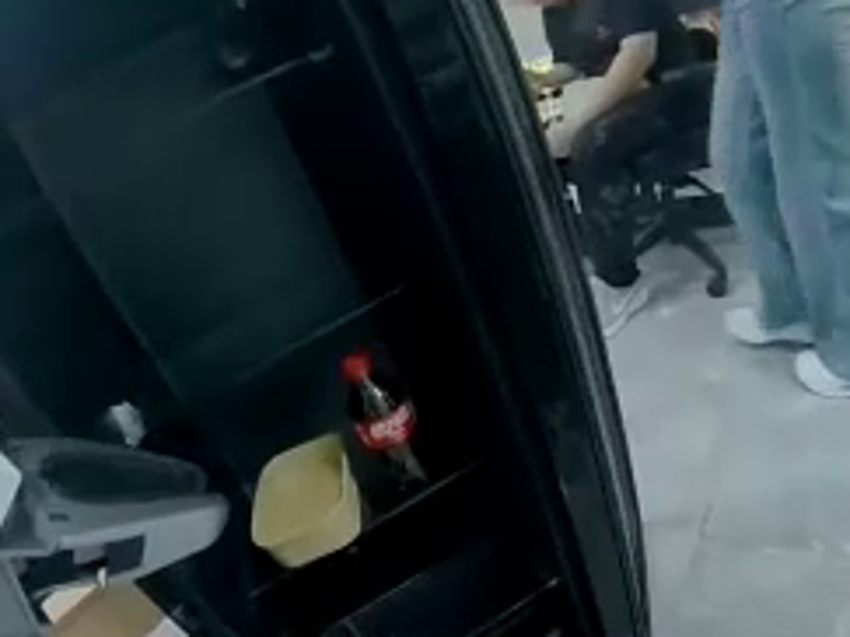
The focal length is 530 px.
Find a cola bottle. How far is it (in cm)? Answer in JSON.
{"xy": [379, 411], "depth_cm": 51.7}
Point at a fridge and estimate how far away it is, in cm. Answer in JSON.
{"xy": [194, 47], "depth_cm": 43.6}
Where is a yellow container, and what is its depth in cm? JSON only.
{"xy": [302, 498], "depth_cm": 58.7}
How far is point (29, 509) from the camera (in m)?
0.189
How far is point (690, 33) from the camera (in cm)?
127.8
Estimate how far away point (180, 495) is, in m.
0.264
